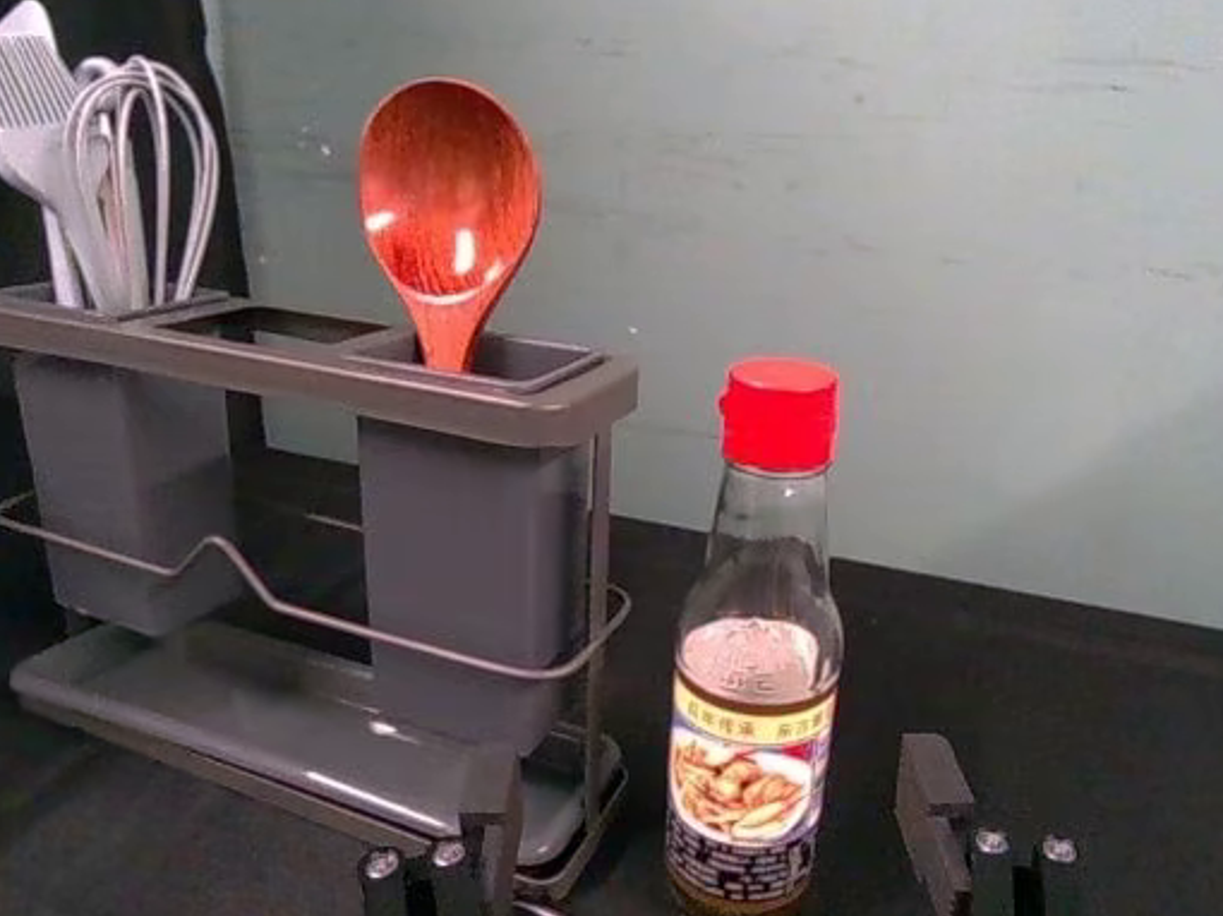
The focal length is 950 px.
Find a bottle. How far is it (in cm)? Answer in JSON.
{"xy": [761, 636], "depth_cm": 24.7}
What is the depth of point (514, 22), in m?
0.809
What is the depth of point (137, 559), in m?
0.321
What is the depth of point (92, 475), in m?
0.324
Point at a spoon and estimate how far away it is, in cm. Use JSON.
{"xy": [447, 161], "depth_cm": 29.8}
